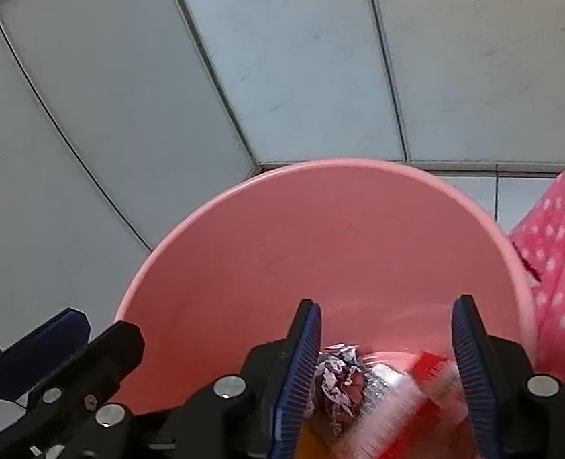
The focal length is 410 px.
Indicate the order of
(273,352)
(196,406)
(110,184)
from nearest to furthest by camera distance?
(196,406) → (273,352) → (110,184)

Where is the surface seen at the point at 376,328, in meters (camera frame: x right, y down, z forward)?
(0.076, 0.084, 0.336)

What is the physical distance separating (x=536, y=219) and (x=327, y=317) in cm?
18.2

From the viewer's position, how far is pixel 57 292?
0.565 m

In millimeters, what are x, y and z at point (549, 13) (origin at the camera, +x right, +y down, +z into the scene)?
(389, -333, 468)

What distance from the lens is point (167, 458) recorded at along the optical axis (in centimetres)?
7.3

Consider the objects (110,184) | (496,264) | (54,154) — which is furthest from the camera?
(110,184)

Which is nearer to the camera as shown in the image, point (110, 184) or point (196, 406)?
point (196, 406)

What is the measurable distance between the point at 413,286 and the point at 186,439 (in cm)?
23.0

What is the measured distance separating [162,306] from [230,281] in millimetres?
56

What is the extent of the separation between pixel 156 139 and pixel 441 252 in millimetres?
636

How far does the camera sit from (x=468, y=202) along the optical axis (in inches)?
7.42

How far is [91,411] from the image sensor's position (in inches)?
4.46

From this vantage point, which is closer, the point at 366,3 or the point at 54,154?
the point at 54,154

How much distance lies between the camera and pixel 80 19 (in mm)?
540

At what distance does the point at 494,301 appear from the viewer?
0.553 feet

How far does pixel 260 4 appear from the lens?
67.0 centimetres

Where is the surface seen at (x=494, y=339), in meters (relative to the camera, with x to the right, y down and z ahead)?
(0.051, 0.028, 0.090)

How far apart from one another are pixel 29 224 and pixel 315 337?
1.821 feet

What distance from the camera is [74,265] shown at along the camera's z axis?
593mm

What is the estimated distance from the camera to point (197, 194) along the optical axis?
0.853 meters

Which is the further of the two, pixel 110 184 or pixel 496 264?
pixel 110 184

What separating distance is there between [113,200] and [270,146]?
0.421 meters
